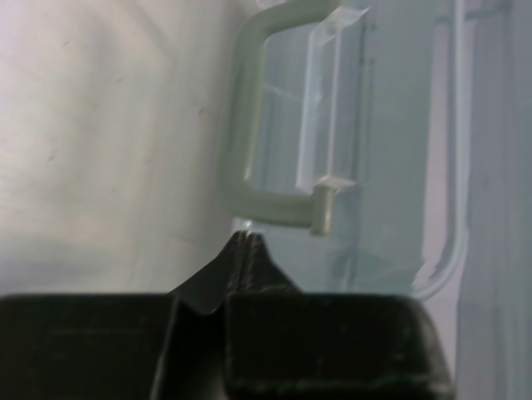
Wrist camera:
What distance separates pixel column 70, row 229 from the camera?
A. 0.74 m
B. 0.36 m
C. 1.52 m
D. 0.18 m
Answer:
D.
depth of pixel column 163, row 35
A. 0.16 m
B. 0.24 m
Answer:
B.
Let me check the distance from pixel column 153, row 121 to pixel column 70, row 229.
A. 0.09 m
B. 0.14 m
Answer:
A.
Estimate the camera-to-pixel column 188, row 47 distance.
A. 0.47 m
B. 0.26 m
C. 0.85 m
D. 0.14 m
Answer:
B.
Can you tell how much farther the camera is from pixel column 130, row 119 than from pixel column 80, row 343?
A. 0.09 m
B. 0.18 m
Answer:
B.
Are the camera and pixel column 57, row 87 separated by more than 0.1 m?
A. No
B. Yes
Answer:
B.
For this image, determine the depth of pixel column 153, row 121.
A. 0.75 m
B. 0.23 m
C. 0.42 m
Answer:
B.
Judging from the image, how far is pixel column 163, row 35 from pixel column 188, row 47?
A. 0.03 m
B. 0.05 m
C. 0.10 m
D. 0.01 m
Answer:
A.
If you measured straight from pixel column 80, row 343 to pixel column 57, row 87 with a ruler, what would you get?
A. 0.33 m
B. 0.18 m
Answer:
B.
